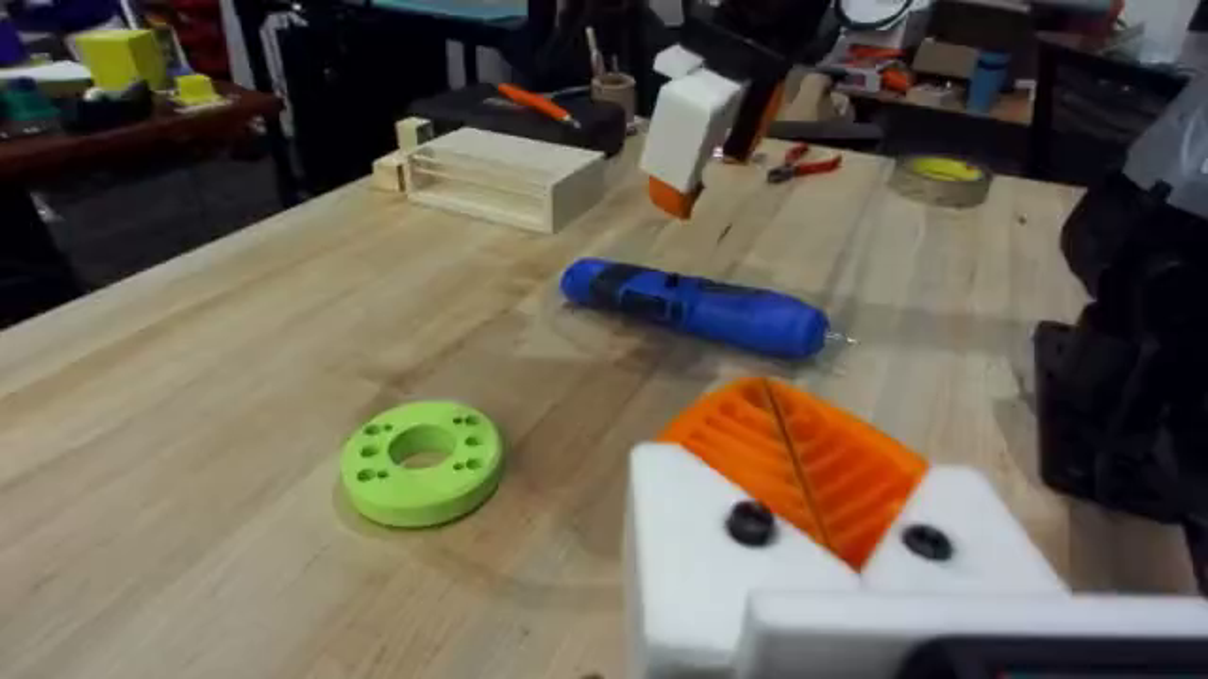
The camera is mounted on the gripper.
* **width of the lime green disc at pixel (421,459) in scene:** 87 mm
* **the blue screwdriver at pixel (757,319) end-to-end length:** 202 mm
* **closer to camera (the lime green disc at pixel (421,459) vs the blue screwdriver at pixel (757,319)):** the lime green disc
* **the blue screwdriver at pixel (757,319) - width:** 42 mm
